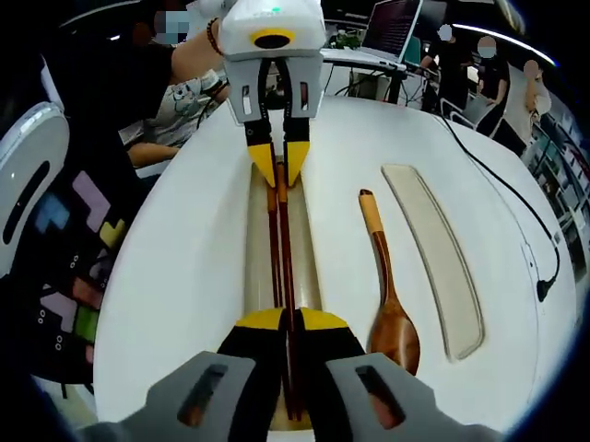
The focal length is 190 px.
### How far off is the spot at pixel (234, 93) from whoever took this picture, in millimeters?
It's 135 mm away.

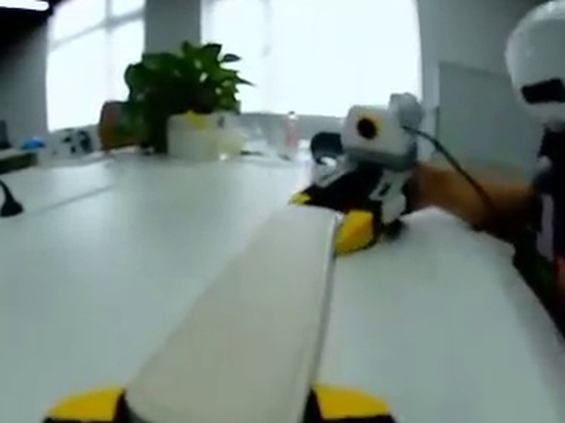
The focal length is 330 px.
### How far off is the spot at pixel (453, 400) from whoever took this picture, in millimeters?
It's 116 mm away.

